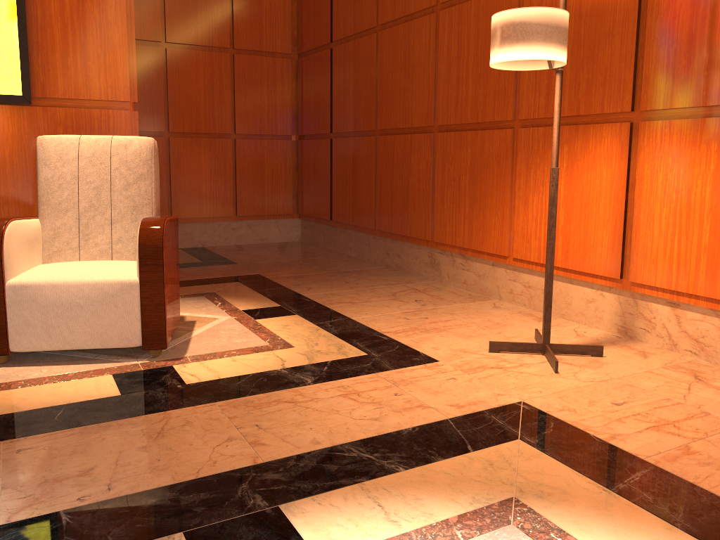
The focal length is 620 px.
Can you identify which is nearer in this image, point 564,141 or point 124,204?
point 124,204

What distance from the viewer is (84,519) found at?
58.9 inches

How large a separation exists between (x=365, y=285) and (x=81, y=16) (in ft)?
7.69

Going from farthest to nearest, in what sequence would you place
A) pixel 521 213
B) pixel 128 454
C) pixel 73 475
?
pixel 521 213, pixel 128 454, pixel 73 475

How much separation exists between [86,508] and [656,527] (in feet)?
4.54

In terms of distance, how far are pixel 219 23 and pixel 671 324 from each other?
15.5ft

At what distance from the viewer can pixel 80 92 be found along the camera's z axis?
3.38 metres

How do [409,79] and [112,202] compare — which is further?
[409,79]

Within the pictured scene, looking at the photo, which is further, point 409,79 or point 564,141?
point 409,79

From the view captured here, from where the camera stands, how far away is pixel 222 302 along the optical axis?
374 centimetres

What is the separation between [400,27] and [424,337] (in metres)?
2.56

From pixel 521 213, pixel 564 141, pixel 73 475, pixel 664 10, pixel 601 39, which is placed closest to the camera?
pixel 73 475

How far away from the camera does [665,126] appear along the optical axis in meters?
2.77

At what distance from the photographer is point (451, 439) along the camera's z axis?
194 cm

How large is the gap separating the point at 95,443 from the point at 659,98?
104 inches

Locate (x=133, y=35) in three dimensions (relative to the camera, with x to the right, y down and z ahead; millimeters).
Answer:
(-1276, -1179, 3505)

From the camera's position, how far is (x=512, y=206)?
3.69 meters

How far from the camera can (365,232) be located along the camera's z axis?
17.3 feet

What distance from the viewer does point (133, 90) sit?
354cm

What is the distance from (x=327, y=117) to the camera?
18.8 ft

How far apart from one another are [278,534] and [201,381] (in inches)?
42.6

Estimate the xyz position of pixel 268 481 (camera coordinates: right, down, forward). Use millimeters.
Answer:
(-247, 637, 1675)

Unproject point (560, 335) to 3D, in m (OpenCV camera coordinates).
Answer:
(1.00, 0.45, 3.10)
